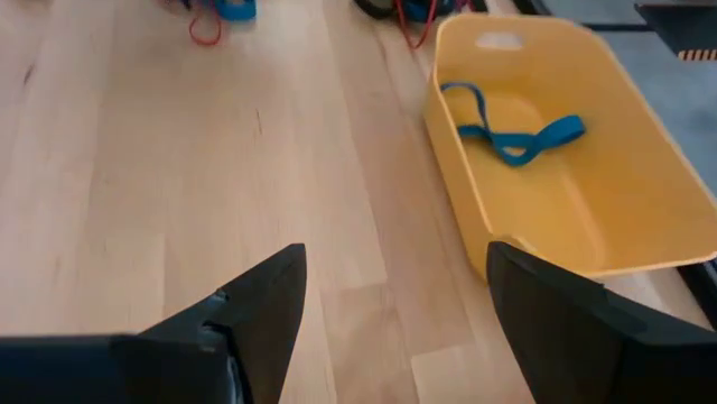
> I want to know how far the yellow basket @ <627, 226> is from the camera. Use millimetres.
270 mm or so.
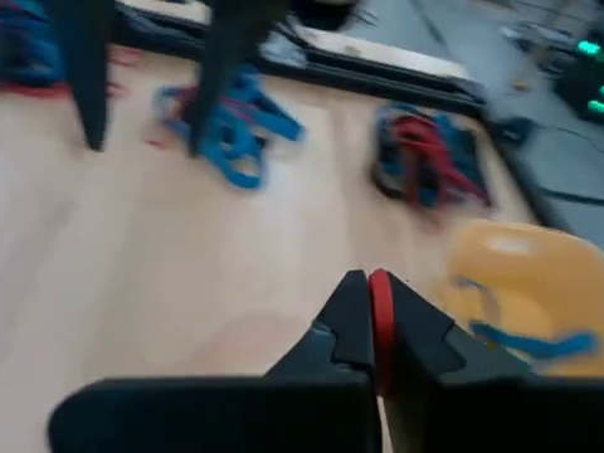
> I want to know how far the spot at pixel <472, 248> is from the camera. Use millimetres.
325 mm or so.
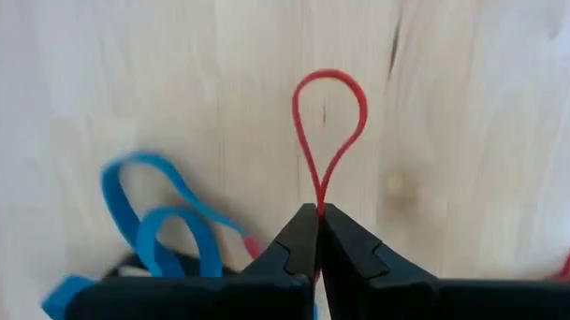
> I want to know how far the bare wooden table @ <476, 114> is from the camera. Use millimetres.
171 mm or so.
